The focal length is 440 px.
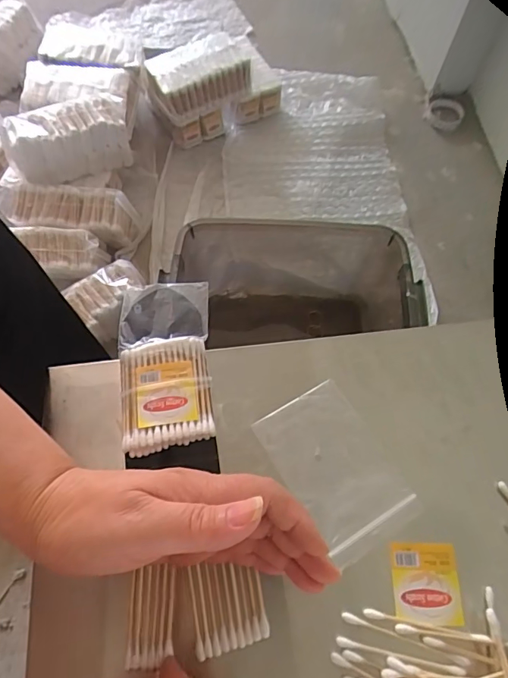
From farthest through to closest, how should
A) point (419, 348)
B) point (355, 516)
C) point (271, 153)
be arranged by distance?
point (271, 153) > point (419, 348) > point (355, 516)

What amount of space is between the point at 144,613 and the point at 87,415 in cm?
12.7

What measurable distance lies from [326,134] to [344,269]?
0.342 metres

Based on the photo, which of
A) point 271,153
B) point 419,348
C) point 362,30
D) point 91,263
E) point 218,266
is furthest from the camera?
point 362,30

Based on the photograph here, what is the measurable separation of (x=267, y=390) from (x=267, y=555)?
0.348ft

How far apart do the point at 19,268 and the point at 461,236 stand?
2.797 ft

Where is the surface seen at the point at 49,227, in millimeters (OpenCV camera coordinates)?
(-361, -196, 783)

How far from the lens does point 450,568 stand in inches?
10.59

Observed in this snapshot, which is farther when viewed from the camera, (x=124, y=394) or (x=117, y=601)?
(x=124, y=394)

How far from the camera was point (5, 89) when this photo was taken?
1049mm

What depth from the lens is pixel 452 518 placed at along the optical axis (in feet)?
0.926

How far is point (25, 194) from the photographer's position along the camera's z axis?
82.1 centimetres

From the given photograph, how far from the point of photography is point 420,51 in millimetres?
1107

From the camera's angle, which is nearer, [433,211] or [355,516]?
[355,516]

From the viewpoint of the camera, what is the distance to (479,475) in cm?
29.2

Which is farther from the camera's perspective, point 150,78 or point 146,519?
point 150,78

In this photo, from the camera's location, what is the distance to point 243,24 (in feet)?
4.067

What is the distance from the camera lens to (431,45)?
1.060m

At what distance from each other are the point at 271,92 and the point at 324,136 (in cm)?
15.8

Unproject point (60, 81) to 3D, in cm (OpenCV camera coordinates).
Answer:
(-39.5, -52.5, 90.4)

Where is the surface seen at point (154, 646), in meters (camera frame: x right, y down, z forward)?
(-0.056, 0.172, 0.249)

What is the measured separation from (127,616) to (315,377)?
18.7 cm

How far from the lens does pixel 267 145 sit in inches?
40.15
